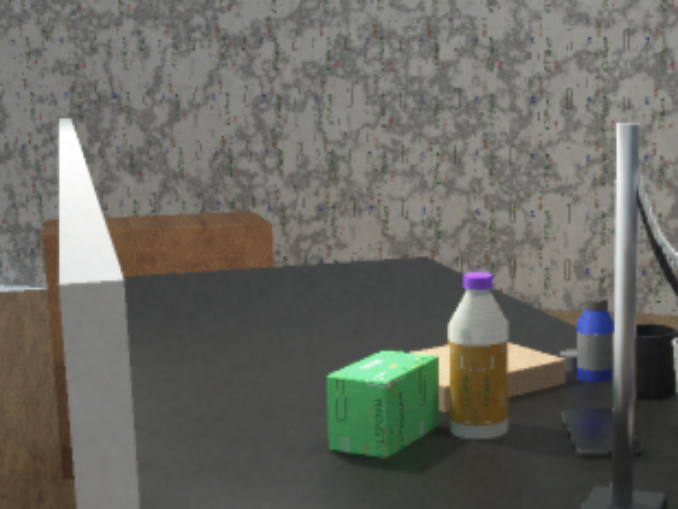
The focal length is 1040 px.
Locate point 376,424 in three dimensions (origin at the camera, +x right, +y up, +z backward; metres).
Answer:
(0.038, -0.175, -1.079)

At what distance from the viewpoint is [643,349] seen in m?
1.209

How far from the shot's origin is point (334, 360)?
147.9cm

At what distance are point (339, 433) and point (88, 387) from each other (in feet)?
2.438

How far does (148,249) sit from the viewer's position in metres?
2.774

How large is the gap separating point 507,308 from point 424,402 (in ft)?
2.193

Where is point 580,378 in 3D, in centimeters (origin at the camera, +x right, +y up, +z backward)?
(30.9, -16.2, -132.2)

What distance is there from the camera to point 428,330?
5.373 feet

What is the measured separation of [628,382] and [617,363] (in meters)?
0.020

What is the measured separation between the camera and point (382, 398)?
107.0 cm

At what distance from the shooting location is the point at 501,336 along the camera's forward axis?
3.638ft

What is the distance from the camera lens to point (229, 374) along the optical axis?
143.8 centimetres

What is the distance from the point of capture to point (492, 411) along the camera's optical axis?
111.5 centimetres

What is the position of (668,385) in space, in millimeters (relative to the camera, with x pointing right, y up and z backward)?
(395, -160, -1217)

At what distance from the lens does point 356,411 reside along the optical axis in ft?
3.577

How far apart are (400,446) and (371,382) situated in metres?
0.081
